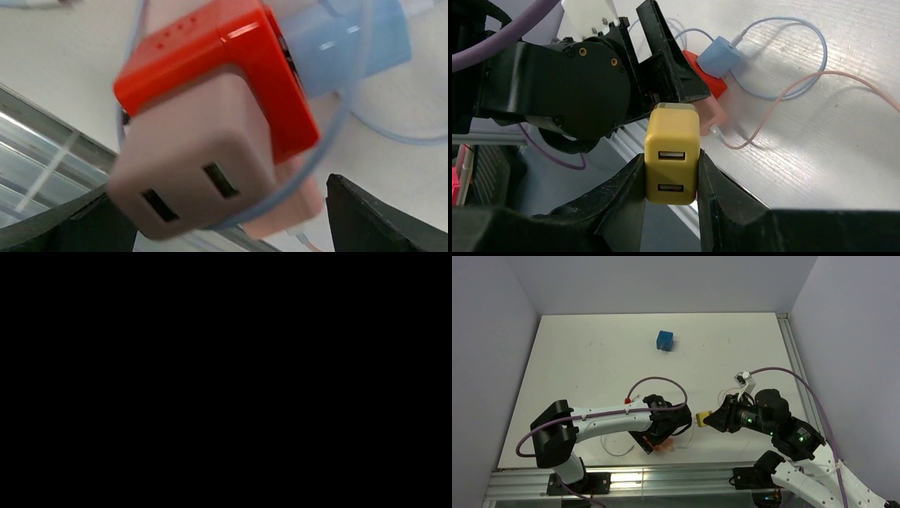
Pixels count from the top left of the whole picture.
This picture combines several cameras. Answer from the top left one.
Prompt: With respect to the gripper, is the blue charger at 352,42 located on the left or on the right? Tell me briefly.
Response: Right for the blue charger at 352,42.

Prompt: From the tips of the fingers, how far forward along the approach axis is the blue charger at 352,42? Tell me briefly.
Response: About 0.026 m.

Prompt: How far off is the red-and-pink charger at 214,98 from the hand's fingertips? Tell me briefly.
Response: Around 0.057 m to the red-and-pink charger at 214,98.

